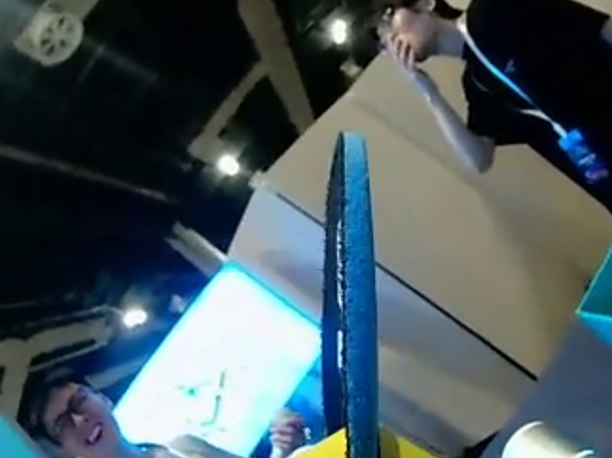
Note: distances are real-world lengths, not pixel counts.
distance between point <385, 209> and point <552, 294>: 1.0m
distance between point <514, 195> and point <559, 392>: 1.4m
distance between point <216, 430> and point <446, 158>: 1.8m
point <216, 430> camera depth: 1.6m
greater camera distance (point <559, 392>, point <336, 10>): point <336, 10>
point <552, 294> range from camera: 1.8m
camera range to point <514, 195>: 1.9m
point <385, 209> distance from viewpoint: 1.9m
